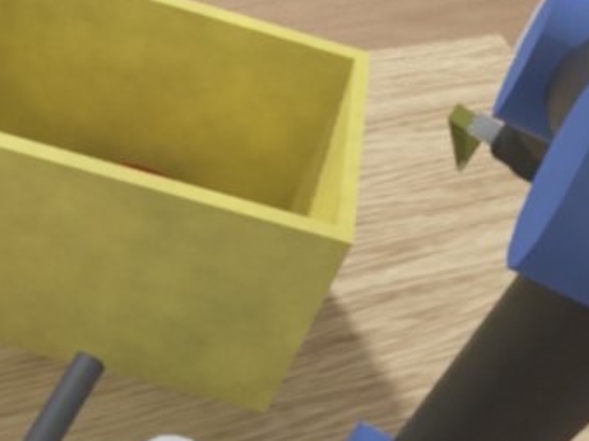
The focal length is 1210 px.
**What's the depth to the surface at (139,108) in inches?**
39.2 inches

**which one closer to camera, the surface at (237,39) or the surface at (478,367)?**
the surface at (478,367)

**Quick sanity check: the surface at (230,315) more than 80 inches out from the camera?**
no

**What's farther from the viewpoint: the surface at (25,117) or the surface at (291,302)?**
the surface at (25,117)

